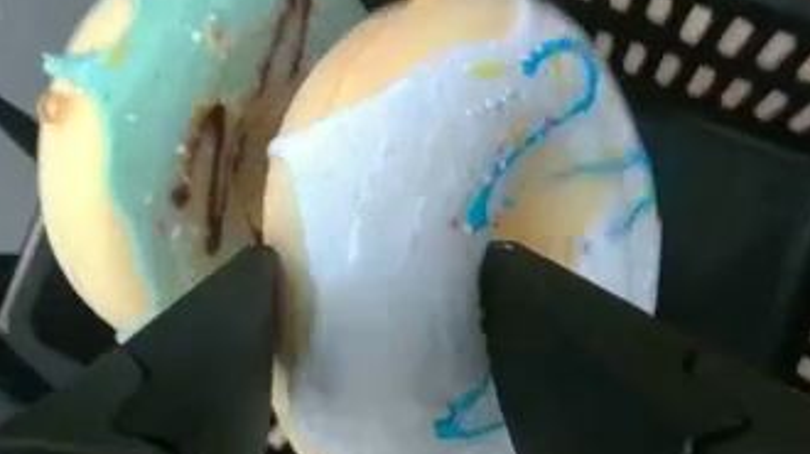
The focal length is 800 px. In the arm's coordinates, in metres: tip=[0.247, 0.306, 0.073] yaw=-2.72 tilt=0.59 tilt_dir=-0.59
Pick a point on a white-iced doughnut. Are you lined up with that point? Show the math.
White-iced doughnut: pixel (470, 263)
Where the gripper would land: (388, 275)
Gap right in the image ≈ 0.012 m
Gap up in the image ≈ 0.001 m
Image right, in the arm's axes = (cos(yaw), sin(yaw)) = (cos(-2.72), sin(-2.72)) = (-0.912, -0.409)
Image up, in the arm's axes = (-sin(yaw), cos(yaw)) = (0.409, -0.912)
Move = gap right * image right + gap up * image up = 0.012 * (-0.912, -0.409) + 0.001 * (0.409, -0.912) = (-0.011, -0.006) m
Target = tip + move = (0.247, 0.306) + (-0.011, -0.006) = (0.236, 0.300) m
Distance to move = sqrt((-0.011)^2 + (-0.006)^2) = 0.013 m
Lined up (within 0.02 m)? 0.013 < 0.02, so yes
